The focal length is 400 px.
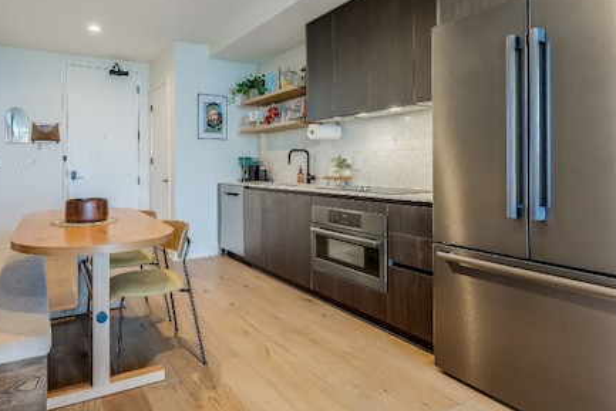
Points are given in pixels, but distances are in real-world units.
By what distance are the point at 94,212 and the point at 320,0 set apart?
91.6 inches

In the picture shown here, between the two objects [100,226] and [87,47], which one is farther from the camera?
[87,47]

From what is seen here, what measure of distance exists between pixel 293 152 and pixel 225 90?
1.21 metres

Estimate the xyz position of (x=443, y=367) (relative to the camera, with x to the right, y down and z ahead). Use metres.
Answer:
(0.67, 0.82, 2.26)

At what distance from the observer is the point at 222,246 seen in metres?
4.68

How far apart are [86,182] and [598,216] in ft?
17.0

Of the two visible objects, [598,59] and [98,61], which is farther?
[98,61]

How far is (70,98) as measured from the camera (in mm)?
4726

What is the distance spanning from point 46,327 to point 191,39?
3694mm

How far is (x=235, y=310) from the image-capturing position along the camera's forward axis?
3.02 meters

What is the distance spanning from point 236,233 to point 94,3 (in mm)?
2642

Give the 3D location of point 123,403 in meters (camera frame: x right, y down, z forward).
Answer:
(-0.86, 0.91, 1.84)

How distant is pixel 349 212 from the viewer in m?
2.90

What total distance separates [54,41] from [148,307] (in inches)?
135

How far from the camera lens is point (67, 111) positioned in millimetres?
4722

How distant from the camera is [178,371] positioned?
6.96 ft

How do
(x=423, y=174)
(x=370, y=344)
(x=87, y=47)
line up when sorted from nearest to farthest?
(x=370, y=344) < (x=423, y=174) < (x=87, y=47)

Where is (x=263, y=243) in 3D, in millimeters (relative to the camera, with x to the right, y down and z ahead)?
(-448, 360, 3909)

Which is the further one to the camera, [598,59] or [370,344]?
[370,344]

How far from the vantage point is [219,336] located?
2.58m

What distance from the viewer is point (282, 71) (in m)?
4.15

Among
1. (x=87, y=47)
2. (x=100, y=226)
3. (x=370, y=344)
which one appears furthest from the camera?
(x=87, y=47)

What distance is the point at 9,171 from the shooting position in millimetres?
4419
